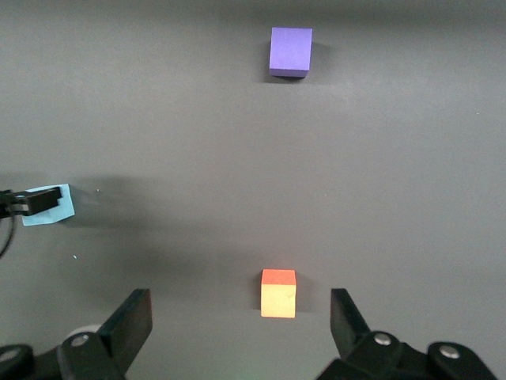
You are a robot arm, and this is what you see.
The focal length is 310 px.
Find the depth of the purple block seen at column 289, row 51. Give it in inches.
About 18.2 in.
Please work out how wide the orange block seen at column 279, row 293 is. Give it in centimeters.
About 6.1 cm.
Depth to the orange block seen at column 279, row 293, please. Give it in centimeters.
About 52.8 cm.
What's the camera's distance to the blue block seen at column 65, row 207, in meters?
About 0.575 m.
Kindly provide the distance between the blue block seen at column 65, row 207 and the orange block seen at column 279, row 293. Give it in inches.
About 16.9 in.
